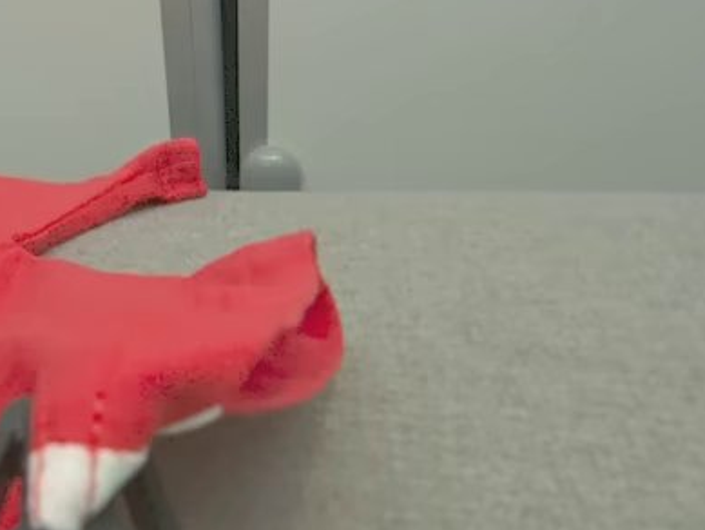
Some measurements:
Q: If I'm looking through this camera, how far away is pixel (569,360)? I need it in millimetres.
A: Approx. 227 mm.
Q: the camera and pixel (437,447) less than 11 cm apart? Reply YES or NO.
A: NO.
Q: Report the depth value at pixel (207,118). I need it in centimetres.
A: Approx. 59.1 cm.
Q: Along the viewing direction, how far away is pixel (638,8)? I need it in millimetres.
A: Approx. 551 mm.
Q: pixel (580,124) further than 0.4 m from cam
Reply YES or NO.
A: YES.
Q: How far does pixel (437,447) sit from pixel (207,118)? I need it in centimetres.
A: Approx. 43.1 cm.
